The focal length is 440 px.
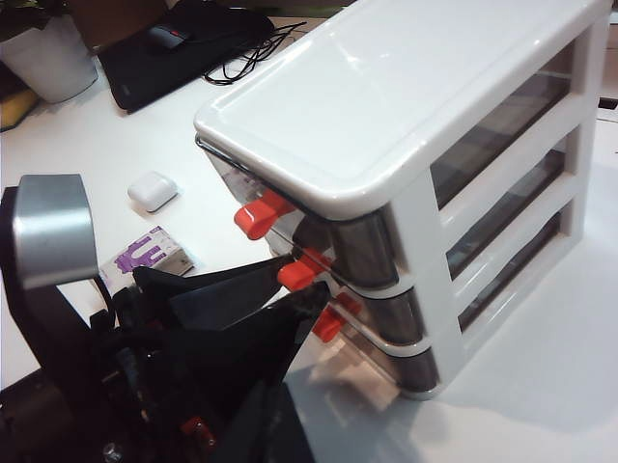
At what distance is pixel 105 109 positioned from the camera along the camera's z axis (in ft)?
2.409

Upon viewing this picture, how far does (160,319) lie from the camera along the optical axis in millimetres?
213

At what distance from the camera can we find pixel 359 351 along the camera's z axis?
0.274 m

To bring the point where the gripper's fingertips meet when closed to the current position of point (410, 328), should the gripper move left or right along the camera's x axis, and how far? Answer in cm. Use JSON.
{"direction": "right", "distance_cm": 5.1}

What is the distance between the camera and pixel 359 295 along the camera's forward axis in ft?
0.603

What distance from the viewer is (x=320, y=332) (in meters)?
0.252

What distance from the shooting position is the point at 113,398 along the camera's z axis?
155mm

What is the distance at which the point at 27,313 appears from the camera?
13.6cm

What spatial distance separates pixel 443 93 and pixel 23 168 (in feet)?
2.316

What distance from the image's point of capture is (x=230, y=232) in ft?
1.314

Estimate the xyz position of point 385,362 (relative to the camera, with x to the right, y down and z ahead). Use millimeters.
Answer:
(39, 72, 239)

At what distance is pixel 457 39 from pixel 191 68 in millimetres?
590

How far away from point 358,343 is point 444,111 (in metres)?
0.160

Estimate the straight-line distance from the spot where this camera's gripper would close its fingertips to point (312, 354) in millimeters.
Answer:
194

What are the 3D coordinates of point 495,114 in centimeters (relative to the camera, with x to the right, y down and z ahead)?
(7.7, -5.0, 18.9)

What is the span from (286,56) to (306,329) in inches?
5.60

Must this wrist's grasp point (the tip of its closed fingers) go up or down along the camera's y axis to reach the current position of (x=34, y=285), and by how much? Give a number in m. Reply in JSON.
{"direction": "up", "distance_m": 0.020}

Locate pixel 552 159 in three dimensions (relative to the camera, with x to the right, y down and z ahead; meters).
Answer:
(0.124, -0.037, 0.230)

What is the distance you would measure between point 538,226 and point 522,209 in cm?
1.3

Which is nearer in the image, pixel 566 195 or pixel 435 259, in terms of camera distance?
pixel 435 259

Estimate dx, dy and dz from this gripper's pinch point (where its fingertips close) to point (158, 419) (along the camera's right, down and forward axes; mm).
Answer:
(-42, 24, 47)

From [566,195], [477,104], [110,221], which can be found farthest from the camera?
[110,221]

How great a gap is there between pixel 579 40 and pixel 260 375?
0.643 feet

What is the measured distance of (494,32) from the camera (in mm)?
182

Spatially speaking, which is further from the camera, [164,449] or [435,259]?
[435,259]

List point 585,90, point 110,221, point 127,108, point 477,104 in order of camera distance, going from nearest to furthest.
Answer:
point 477,104 → point 585,90 → point 110,221 → point 127,108

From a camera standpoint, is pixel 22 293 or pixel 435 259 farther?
pixel 435 259
